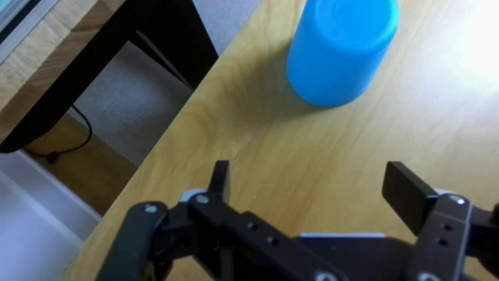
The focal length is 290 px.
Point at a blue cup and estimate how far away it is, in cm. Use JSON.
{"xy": [347, 27], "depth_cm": 16.9}
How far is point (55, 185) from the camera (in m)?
1.051
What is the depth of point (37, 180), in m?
1.014
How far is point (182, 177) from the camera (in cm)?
25.2
